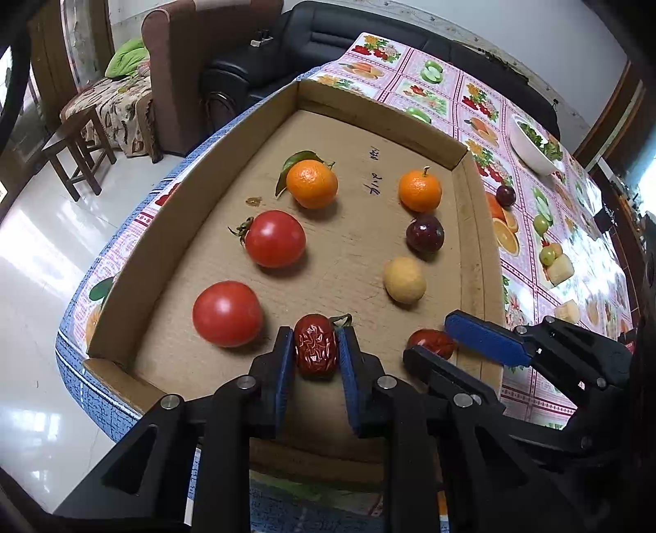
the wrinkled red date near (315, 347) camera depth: 113 mm
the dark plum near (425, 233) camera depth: 158 mm
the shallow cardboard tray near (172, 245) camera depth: 132 mm
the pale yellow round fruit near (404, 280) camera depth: 136 mm
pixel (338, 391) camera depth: 123 mm
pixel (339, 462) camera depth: 99 mm
